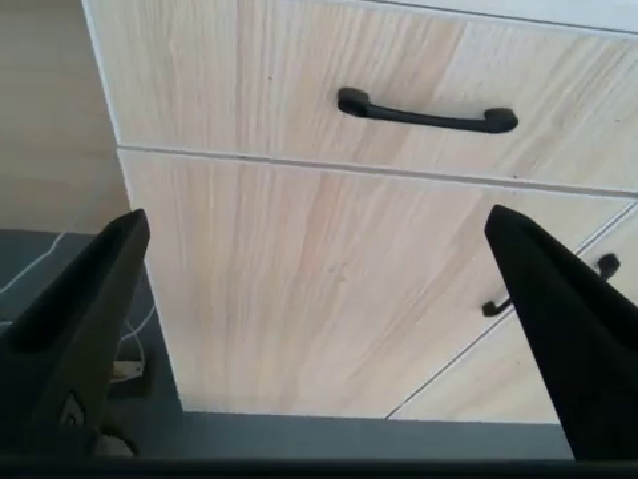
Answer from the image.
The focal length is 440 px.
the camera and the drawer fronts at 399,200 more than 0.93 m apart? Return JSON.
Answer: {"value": false}
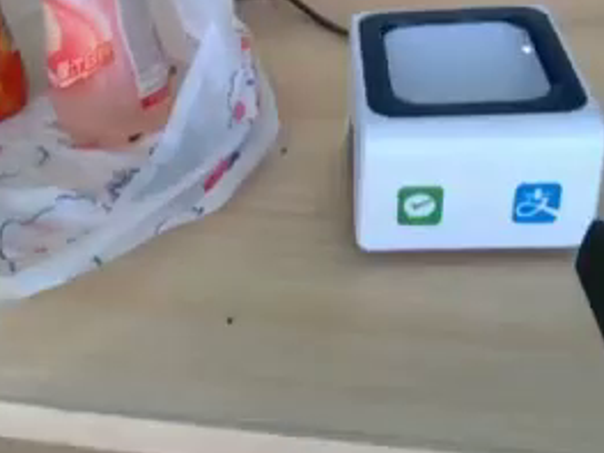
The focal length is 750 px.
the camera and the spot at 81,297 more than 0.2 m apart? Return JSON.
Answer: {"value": true}
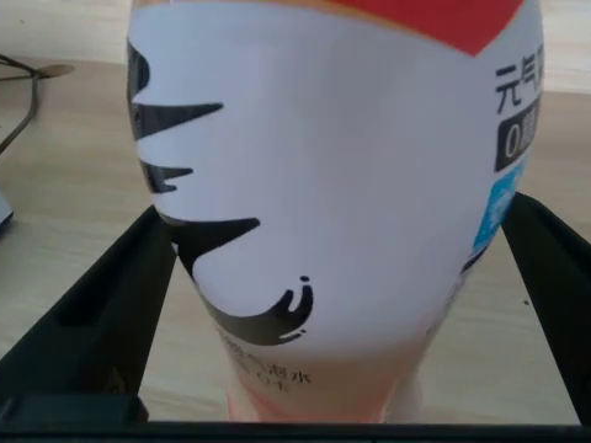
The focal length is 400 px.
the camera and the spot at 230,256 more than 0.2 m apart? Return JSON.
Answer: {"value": false}
